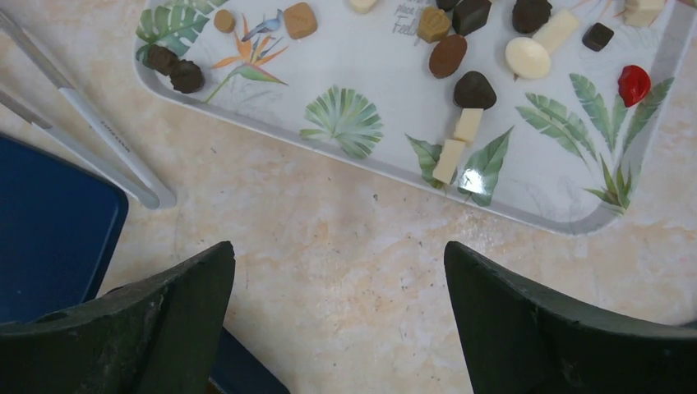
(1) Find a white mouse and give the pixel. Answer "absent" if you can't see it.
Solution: absent
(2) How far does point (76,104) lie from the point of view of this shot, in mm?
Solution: 325
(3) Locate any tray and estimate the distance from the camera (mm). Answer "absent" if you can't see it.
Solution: (386,82), 311 mm
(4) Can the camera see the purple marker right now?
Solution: no
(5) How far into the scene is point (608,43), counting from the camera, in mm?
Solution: 295
